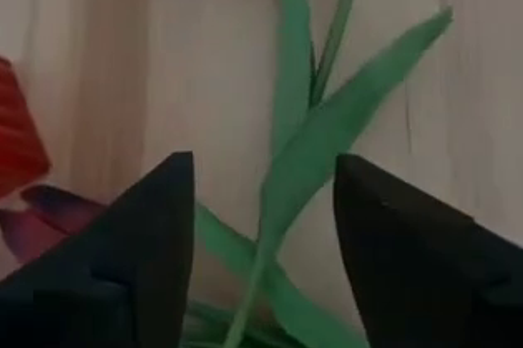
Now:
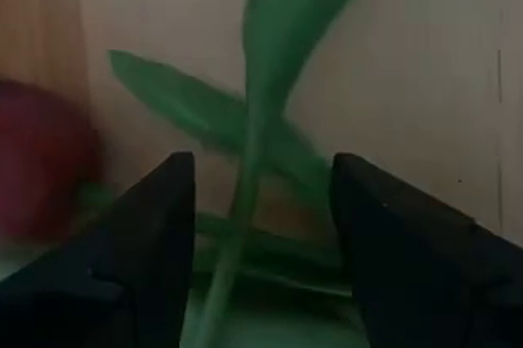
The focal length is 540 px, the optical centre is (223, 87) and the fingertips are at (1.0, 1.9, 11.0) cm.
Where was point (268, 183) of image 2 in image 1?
[261, 299]
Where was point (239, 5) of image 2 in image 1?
[257, 183]
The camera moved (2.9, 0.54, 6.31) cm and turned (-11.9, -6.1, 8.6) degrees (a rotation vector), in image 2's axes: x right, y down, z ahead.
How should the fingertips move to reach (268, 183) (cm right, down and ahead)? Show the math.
Same point in image 1: (261, 299)
Lens distortion: small
Without the rotation = (261, 299) rotated by (11.9, 6.1, -8.6) degrees = (338, 168)
Parallax in x = 338 − 268 = 70 px
Pixels from centre = 338 − 223 = 115 px
Depth = (focal length × move right − pixels from centre × move ahead) / parallax = (540 × 2.9 − 115 × 6.31) / 70 = (1566 − 725.65) / 70 = 840.35 / 70 = 12.0 cm
Right of the camera = (x − centre x) × depth / focal length = (268 − 223) × 12.0 / 540 = 1.0 cm
Down from the camera = (y − centre y) × depth / focal length = (183 − 87) × 12.0 / 540 = 2.1 cm
From the fingertips = (right, down, depth) − fingertips = (1.0, 2.1, 12.0) − (1.0, 1.9, 11.0) = (0.0, 0.2, 1.0) cm
Between the fingers? maybe
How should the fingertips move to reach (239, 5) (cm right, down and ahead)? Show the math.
Same point in image 1: (257, 183)
Lens distortion: small
Without the rotation = (257, 183) rotated by (11.9, 6.1, -8.6) degrees = (320, 60)
Parallax in x = 320 − 239 = 81 px
Pixels from centre = 320 − 223 = 97 px
Depth = (focal length × move right − pixels from centre × move ahead) / parallax = (540 × 2.9 − 97 × 6.31) / 81 = (1566 − 612.07) / 81 = 953.93 / 81 = 11.8 cm
Right of the camera = (x − centre x) × depth / focal length = (239 − 223) × 11.8 / 540 = 0.3 cm
Down from the camera = (y − centre y) × depth / focal length = (5 − 87) × 11.8 / 540 = -1.8 cm
From the fingertips = (right, down, depth) − fingertips = (0.3, -1.8, 11.8) − (1.0, 1.9, 11.0) = (-0.7, -3.7, 0.8) cm
Between the fingers? no
